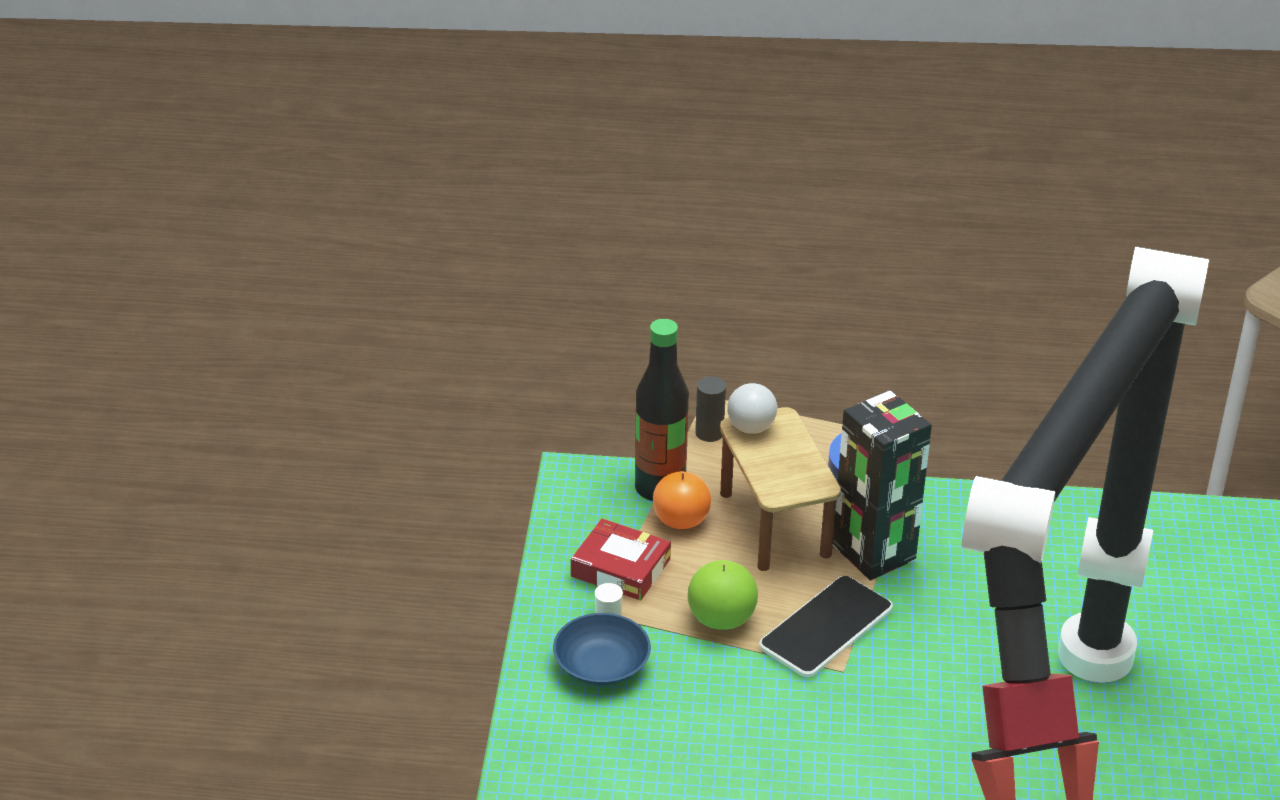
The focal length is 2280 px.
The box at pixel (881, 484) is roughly 9 cm across.
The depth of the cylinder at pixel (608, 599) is 248 cm.
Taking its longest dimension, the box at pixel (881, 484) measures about 22 cm.
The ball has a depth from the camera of 255 cm.
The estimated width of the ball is 5 cm.
